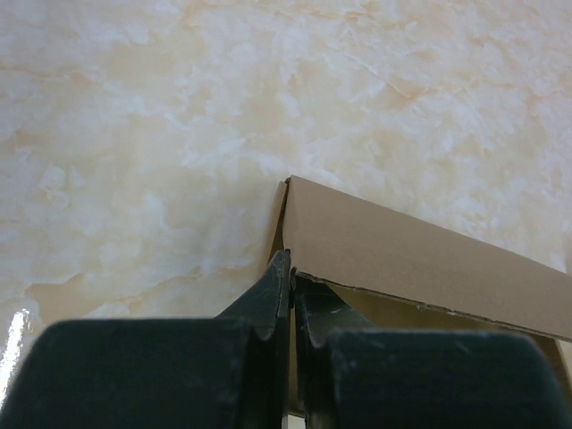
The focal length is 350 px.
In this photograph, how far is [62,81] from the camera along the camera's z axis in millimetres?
245

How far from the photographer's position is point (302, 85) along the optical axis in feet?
0.977

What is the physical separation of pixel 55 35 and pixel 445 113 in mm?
332

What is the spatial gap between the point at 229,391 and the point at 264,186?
234 millimetres

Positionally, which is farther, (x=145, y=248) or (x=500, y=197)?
(x=500, y=197)

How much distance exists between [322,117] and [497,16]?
10.82 inches

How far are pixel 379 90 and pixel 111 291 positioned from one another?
272 mm

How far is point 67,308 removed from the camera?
20.8 centimetres

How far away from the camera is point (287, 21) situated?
313 mm

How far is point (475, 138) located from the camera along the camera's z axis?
33.4 centimetres

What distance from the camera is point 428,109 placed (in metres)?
0.328

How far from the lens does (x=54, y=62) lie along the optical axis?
0.247 meters

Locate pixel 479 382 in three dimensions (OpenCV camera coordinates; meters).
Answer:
(0.017, 0.015, 0.030)

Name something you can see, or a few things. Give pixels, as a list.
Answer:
- box (420,254)

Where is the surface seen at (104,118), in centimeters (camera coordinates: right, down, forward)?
(-13.2, -6.9, 24.6)

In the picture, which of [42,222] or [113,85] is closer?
[42,222]

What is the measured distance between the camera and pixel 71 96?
24.4 cm

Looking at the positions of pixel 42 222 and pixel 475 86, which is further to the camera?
pixel 475 86
